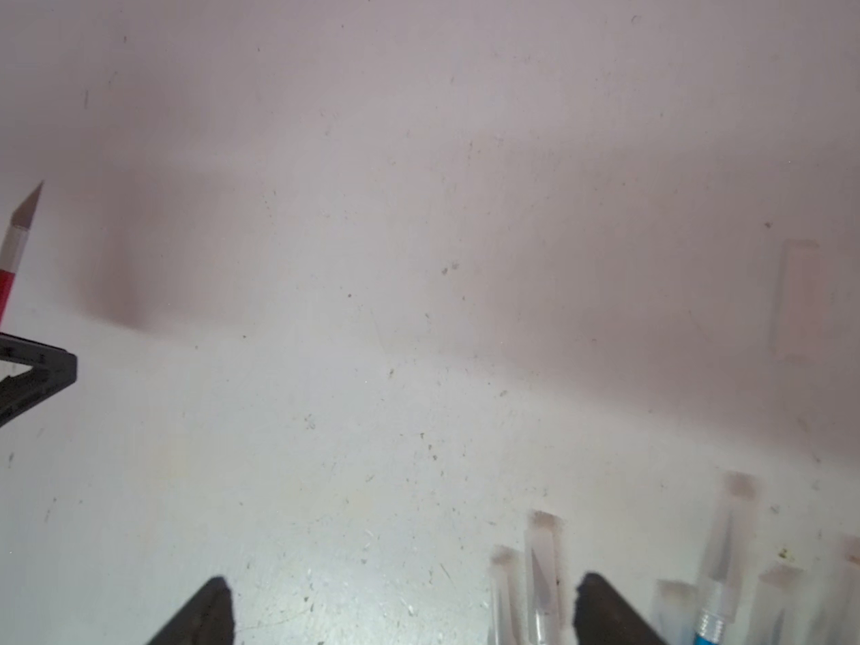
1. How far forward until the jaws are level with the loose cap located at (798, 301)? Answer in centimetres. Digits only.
10.6
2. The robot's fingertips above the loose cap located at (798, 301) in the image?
no
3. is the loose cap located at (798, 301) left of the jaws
no
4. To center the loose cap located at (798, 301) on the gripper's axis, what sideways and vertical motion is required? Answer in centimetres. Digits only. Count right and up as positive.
[15.3, 2.0]
